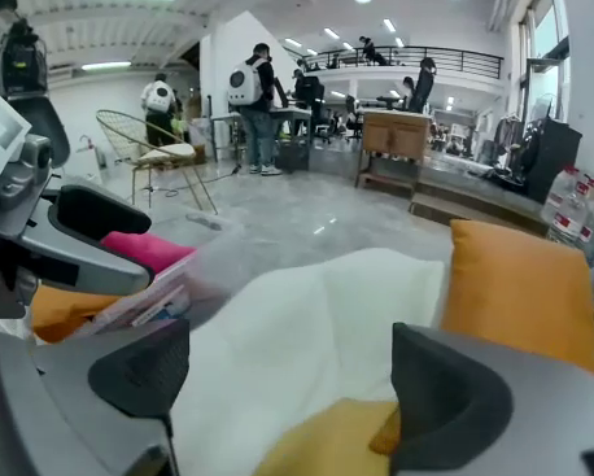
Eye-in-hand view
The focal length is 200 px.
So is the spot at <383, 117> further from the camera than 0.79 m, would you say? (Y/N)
Y
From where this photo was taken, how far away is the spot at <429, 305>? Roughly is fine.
approximately 0.4 m
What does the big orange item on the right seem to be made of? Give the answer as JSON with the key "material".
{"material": "fabric"}
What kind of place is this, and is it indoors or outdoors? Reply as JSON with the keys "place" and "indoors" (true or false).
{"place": "large open workspace with a mezzanine", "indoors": true}
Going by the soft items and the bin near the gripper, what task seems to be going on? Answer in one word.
Tidying
